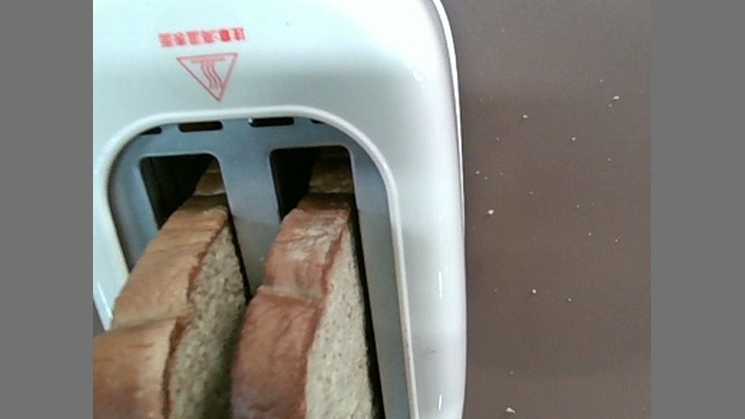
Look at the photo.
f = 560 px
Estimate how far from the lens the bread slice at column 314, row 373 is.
It's 141 millimeters away.
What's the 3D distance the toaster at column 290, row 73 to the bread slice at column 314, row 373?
Straight line: 83 millimeters.
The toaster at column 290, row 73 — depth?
It's roughly 163 millimeters from the lens.
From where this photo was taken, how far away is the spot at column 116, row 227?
Somewhere near 189 millimeters.
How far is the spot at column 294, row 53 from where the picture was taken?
Roughly 161 millimeters from the viewpoint.
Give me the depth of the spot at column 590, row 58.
It's roughly 303 millimeters from the lens.
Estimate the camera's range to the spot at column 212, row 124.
The depth is 178 millimeters.
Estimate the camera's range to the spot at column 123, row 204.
Its depth is about 187 millimeters.
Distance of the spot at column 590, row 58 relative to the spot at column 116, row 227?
It's about 251 millimeters.
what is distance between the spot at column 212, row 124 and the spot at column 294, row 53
I get 36 millimeters.
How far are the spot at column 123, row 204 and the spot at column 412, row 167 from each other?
About 93 millimeters.
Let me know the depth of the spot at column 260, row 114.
Maybe 168 millimeters.
